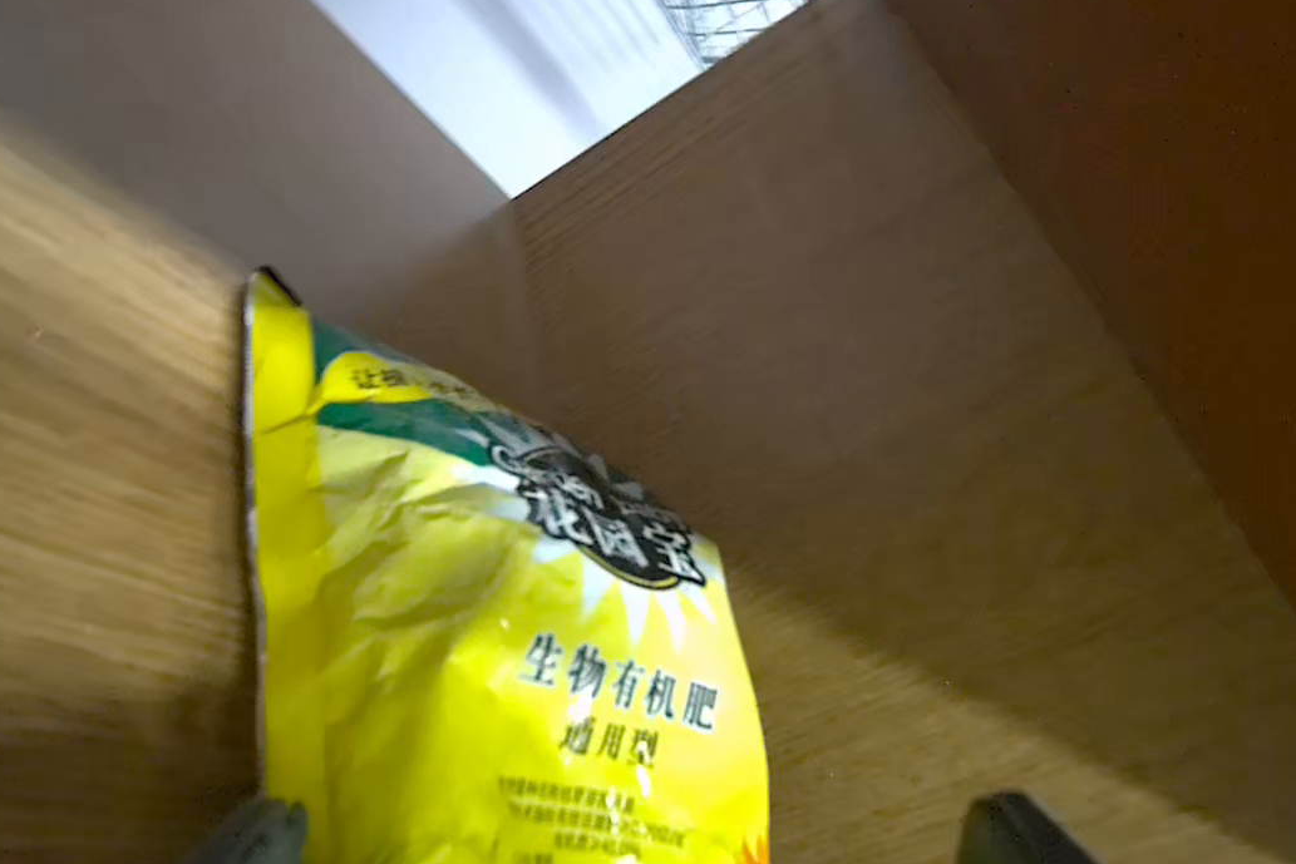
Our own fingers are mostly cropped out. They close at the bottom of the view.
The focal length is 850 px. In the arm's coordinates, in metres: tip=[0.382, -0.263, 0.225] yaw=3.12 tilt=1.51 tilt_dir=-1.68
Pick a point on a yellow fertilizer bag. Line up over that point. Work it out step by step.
Yellow fertilizer bag: pixel (509, 705)
Where the gripper would land: (585, 851)
Offset right in the image ≈ -0.014 m
Offset up in the image ≈ 0.010 m
Image right, in the arm's axes = (cos(yaw), sin(yaw)) = (cos(3.12), sin(3.12)) = (-1.000, 0.022)
Image up, in the arm's axes = (-sin(yaw), cos(yaw)) = (-0.022, -1.000)
Move = offset right × image right + offset up × image up = -0.014 × (-1.000, 0.022) + 0.010 × (-0.022, -1.000) = (0.014, -0.010) m
New position = tip + move = (0.382, -0.263) + (0.014, -0.010) = (0.396, -0.273) m
Length of the move = √(0.014² + (-0.010)²) = 0.017 m
Already lined up (within 0.02 m)? 0.017 < 0.02, so yes
